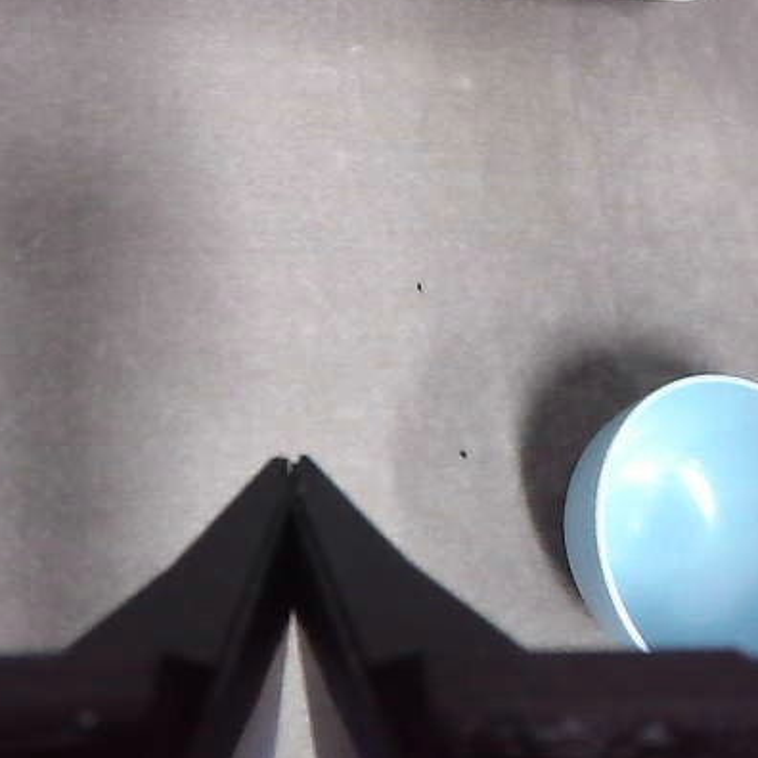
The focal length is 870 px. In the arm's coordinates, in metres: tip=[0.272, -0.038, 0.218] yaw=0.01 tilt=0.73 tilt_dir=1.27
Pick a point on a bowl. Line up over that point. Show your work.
Bowl: at (716, 519)
Spot straight below the gripper: (144, 575)
Gap right in the image ≈ 0.247 m
Gap up in the image ≈ 0.023 m
Image right, in the arm's axes = (cos(yaw), sin(yaw)) = (cos(0.01), sin(0.01)) = (1.000, 0.010)
Image up, in the arm's axes = (-sin(yaw), cos(yaw)) = (-0.010, 1.000)
Move = gap right × image right + gap up × image up = 0.247 × (1.000, 0.010) + 0.023 × (-0.010, 1.000) = (0.247, 0.025) m
Target = tip + move = (0.272, -0.038) + (0.247, 0.025) = (0.519, -0.013) m
Distance to move = √(0.247² + 0.025²) = 0.248 m
Already lined up (within 0.02 m)? 0.248 ≥ 0.02, so no
